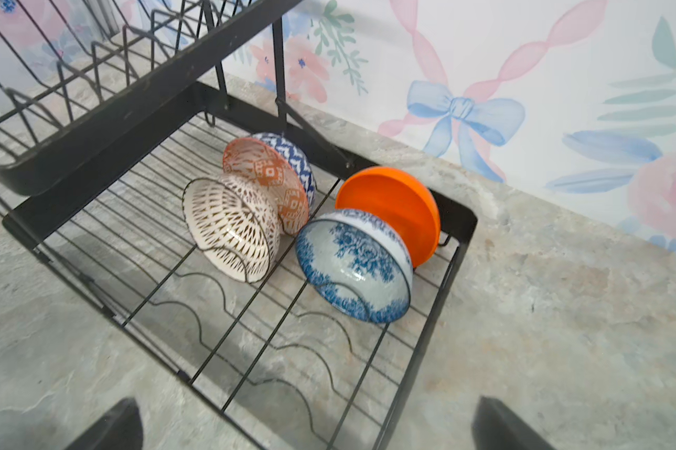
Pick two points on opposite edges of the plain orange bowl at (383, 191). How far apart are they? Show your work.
Actual size ~ 10.3 cm
Edges: (353, 175), (438, 240)
Size in pixels = sqrt((438 - 353)**2 + (240 - 175)**2) = 107 px
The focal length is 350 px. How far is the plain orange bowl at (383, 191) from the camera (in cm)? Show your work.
Distance = focal length * actual size / size in pixels = 350 * 10.3 / 107 = 33.7 cm
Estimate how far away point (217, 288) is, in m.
0.390
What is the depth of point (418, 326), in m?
0.371
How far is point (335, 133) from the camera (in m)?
0.531
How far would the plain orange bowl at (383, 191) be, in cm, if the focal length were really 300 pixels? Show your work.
Distance = focal length * actual size / size in pixels = 300 * 10.3 / 107 = 28.9 cm
